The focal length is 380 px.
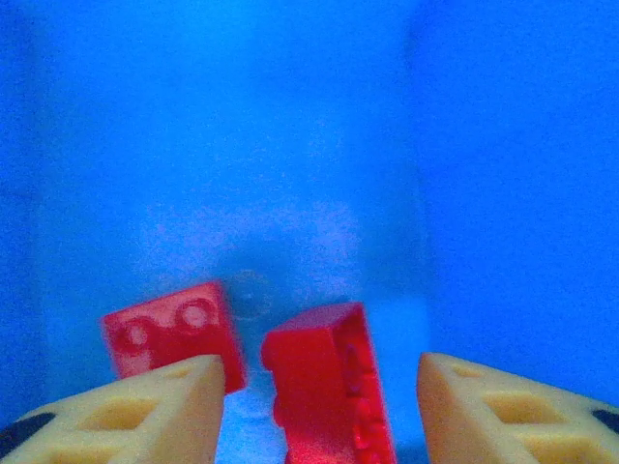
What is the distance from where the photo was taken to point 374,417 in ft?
0.32

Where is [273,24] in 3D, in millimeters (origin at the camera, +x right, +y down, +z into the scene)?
(-14, -72, 131)

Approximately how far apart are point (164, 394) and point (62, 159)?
89 millimetres

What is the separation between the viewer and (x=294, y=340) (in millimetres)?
93

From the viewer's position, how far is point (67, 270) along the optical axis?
117 mm

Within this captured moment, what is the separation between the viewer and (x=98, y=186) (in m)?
0.12

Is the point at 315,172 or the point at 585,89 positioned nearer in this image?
the point at 585,89

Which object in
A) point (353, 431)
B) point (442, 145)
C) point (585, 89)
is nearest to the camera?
point (585, 89)

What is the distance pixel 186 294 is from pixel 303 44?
0.305 ft

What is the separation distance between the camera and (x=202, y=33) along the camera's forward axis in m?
0.13

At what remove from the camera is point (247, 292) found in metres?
0.12

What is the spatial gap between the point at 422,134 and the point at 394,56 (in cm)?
3.3

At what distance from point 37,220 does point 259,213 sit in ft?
0.22

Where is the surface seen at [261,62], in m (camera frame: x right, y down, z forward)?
(-0.018, -0.059, 0.130)

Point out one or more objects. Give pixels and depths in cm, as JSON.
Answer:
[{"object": "blue bin", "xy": [484, 146], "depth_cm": 9.6}]

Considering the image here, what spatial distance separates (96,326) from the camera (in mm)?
117

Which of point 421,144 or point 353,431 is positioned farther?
point 421,144

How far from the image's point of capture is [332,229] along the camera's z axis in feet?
0.43
